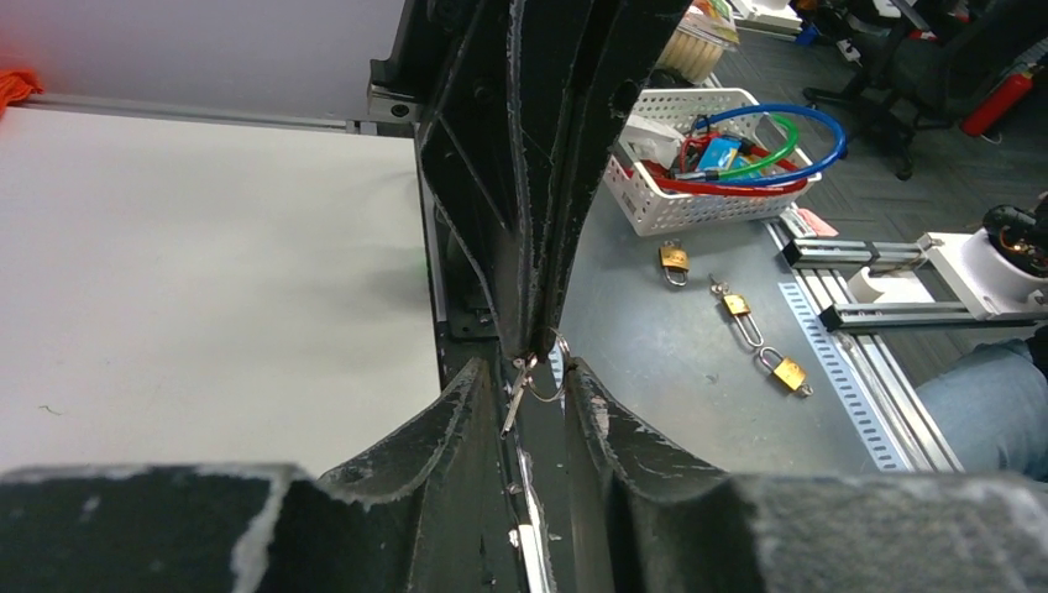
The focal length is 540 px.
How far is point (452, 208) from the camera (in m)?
0.178
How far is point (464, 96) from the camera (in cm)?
16.0
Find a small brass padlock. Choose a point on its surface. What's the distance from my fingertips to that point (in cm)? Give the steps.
Where the fingertips would meet: pixel (525, 365), depth: about 14.9 cm
Small brass padlock: pixel (787, 371), depth: about 62.2 cm
Forward = object depth - fingertip depth = 62.2 - 14.9 = 47.3 cm
Right of the fingertips: about 30.0 cm
Down from the fingertips: about 6.7 cm
Total distance = sqrt(forward^2 + right^2 + down^2) = sqrt(47.3^2 + 30.0^2 + 6.7^2) = 56.4 cm
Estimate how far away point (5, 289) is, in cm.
46.3
